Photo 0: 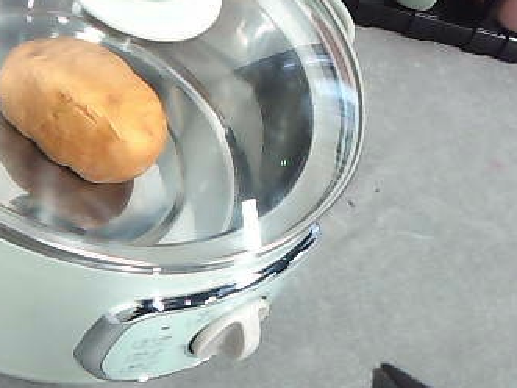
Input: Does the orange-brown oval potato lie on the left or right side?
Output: left
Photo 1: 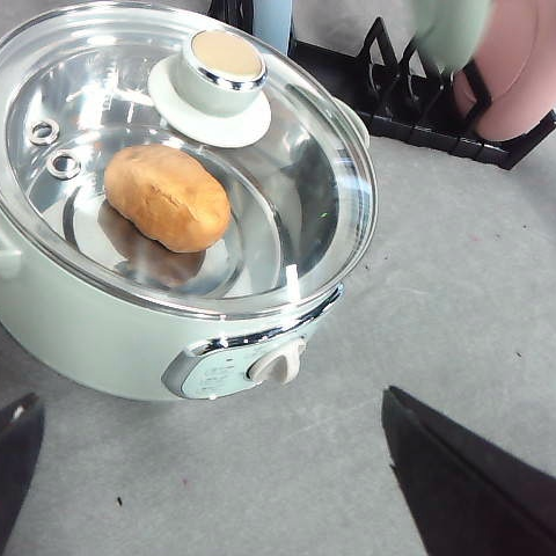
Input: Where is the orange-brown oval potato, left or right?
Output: left
